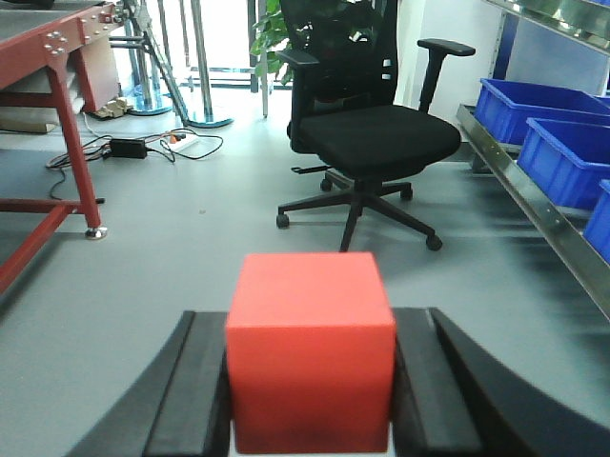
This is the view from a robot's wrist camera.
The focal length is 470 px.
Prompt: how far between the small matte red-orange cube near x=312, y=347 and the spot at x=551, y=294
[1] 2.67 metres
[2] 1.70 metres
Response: [2] 1.70 metres

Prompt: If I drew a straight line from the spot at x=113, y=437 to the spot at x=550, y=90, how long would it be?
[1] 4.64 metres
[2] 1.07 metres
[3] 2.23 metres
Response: [3] 2.23 metres

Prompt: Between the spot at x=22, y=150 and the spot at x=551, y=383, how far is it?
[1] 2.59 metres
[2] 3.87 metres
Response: [1] 2.59 metres

